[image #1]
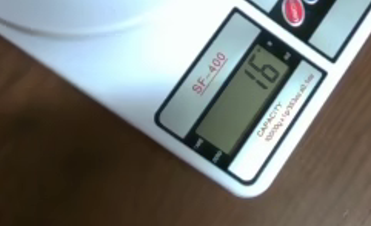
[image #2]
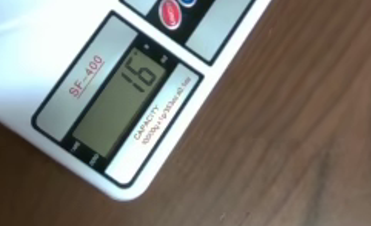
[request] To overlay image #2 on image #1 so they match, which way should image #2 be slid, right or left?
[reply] right
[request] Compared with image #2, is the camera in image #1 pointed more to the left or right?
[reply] left
